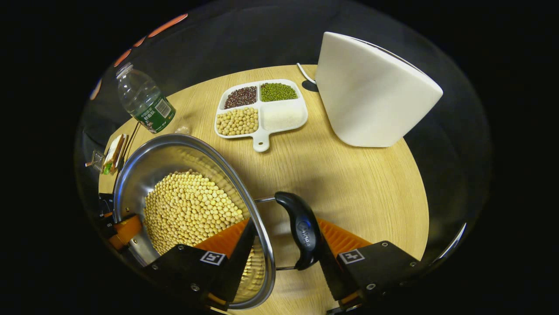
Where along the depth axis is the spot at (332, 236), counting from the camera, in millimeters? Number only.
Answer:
97
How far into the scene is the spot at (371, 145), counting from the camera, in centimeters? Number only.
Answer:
17.4
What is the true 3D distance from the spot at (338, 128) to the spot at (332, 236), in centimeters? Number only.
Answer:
14.8
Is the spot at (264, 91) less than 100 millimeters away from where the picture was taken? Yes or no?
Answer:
no
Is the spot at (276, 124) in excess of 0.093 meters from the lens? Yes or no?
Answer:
yes
